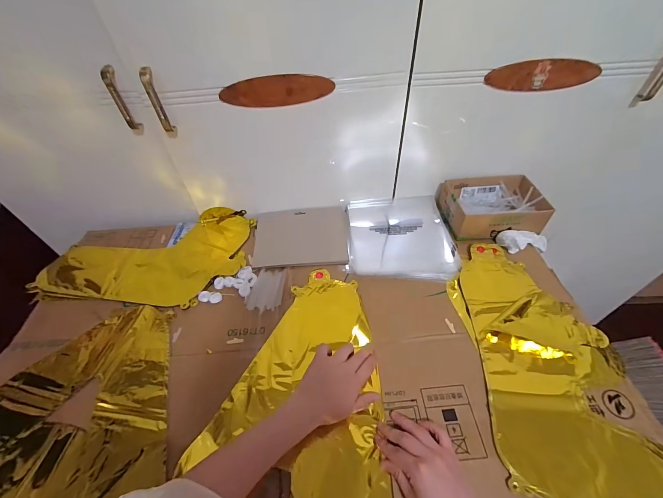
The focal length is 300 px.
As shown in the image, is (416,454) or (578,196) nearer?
(416,454)

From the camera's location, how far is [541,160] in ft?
3.92

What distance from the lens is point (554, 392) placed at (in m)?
0.43

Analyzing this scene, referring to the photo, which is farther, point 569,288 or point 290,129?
point 569,288

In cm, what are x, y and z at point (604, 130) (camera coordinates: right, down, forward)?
(91.4, -39.5, 101.1)

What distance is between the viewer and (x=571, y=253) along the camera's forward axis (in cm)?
123.1

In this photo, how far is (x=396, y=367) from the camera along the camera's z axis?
0.47 m

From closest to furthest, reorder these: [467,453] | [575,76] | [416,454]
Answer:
[416,454]
[467,453]
[575,76]

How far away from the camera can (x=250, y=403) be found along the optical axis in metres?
0.45

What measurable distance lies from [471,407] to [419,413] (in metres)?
0.08

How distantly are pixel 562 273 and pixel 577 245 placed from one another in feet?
0.45

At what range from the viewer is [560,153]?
1.15 m

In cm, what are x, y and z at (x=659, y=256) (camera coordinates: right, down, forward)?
(109.5, 2.6, 100.8)

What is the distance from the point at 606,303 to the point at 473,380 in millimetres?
1125

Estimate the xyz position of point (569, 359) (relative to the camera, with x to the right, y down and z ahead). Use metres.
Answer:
(0.369, 0.171, 0.467)

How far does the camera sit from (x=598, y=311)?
1206 millimetres

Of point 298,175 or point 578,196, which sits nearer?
point 298,175

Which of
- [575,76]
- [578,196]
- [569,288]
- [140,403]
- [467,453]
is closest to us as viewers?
[467,453]

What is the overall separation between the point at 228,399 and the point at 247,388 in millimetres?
29

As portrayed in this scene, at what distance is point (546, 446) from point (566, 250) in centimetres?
111.6

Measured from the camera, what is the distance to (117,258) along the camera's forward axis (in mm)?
655

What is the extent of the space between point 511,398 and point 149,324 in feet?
1.96

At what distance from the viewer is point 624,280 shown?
1111mm
